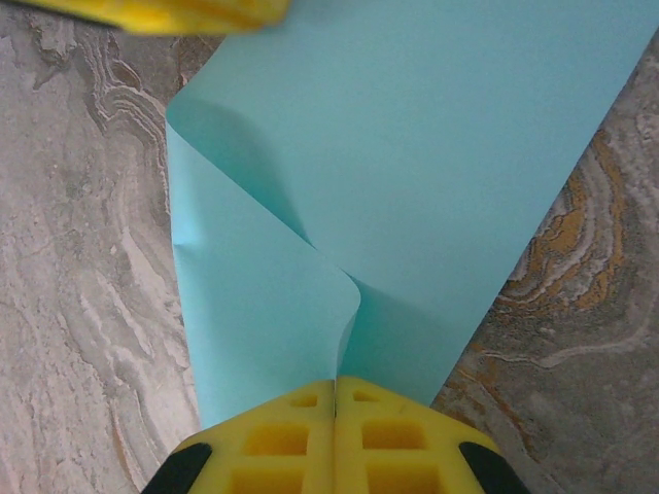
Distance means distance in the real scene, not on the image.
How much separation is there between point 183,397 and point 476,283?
84 mm

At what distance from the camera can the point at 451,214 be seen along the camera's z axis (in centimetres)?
9.0

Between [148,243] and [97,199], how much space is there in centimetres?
2.7

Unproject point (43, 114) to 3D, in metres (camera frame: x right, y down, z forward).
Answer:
(-0.102, -0.047, 0.141)

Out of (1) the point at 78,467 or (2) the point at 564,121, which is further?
(1) the point at 78,467

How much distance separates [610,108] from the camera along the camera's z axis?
8.3cm

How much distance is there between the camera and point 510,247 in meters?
0.087

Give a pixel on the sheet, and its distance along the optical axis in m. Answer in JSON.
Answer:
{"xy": [412, 155], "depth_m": 0.094}

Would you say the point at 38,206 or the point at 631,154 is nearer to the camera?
the point at 631,154

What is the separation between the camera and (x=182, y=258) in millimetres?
114

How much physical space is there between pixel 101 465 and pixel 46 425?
0.083 ft

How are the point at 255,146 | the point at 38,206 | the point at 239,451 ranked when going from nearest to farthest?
the point at 239,451, the point at 255,146, the point at 38,206

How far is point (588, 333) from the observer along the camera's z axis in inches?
3.19

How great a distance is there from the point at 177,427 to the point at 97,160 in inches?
3.47

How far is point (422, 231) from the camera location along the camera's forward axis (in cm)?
9.2

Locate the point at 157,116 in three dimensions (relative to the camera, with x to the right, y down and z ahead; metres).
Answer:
(-0.054, -0.041, 0.124)

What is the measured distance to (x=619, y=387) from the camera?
78mm

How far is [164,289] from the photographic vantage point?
0.117 m
